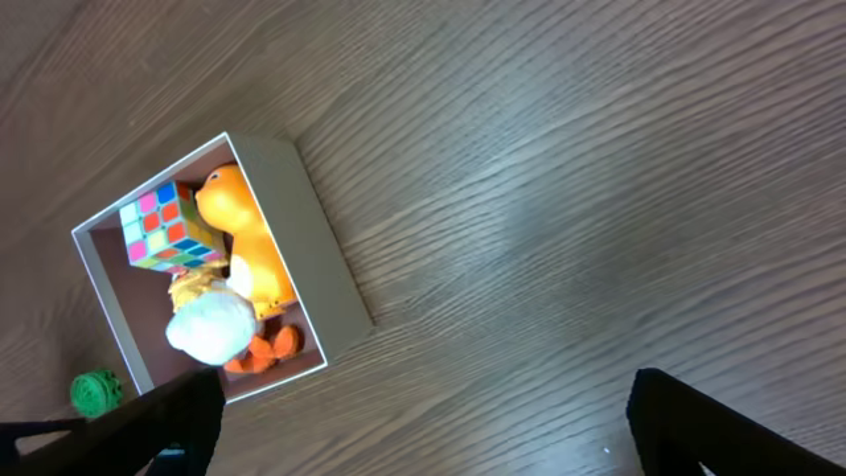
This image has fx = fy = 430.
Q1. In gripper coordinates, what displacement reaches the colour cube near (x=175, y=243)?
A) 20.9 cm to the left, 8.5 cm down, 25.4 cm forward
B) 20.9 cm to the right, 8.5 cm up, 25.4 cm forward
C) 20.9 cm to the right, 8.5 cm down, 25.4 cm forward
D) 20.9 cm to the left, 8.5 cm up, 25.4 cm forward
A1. A)

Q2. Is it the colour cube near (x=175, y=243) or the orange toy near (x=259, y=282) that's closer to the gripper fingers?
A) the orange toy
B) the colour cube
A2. A)

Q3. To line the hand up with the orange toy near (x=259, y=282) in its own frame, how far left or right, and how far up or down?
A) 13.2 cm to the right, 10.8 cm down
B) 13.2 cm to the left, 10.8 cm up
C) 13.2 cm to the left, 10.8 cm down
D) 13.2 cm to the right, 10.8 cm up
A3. C)

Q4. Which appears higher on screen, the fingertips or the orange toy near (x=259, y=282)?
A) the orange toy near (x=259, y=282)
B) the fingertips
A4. A)

